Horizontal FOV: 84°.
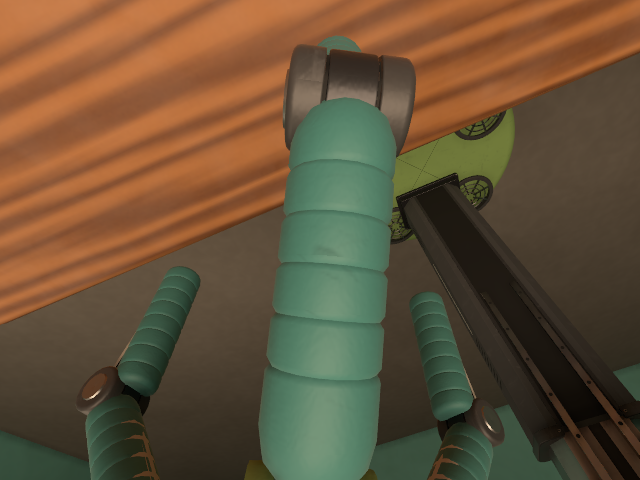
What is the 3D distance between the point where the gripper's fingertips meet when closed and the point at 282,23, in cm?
21.6

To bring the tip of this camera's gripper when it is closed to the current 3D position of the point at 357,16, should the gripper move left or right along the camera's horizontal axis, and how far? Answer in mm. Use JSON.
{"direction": "right", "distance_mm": 31}

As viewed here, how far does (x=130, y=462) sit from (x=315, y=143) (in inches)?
3.52

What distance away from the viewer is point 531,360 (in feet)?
1.916

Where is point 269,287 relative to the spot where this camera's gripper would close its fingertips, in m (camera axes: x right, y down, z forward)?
(-0.208, 0.200, 1.358)

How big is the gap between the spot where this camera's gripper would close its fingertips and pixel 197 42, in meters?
0.223

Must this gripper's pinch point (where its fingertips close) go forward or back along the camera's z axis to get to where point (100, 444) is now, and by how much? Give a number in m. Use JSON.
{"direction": "back", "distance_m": 0.041}

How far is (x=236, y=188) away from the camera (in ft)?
1.168

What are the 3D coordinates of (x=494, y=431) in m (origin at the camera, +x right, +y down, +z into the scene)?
(0.053, 0.058, 0.109)

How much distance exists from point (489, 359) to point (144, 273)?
1193 mm

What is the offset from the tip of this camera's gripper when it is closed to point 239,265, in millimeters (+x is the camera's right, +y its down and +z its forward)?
(-309, 101, 1256)

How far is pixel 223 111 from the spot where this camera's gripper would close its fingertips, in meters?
0.221

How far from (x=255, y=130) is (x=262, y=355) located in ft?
5.365

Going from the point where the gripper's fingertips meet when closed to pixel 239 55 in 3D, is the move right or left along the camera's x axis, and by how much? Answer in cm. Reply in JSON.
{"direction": "left", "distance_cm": 6.1}

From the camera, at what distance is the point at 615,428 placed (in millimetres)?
494

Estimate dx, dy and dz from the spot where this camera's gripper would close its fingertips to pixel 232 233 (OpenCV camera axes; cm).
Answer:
(-31.1, -2.1, 115.3)

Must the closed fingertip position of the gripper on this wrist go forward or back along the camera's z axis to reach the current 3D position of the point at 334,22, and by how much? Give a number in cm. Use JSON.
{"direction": "forward", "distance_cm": 14.6}

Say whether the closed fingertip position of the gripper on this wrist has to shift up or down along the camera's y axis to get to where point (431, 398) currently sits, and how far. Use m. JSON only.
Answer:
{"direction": "down", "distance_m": 0.056}

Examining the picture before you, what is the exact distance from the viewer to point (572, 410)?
1.713ft

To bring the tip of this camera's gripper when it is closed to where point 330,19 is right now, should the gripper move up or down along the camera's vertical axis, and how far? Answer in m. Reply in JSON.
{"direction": "up", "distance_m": 0.167}
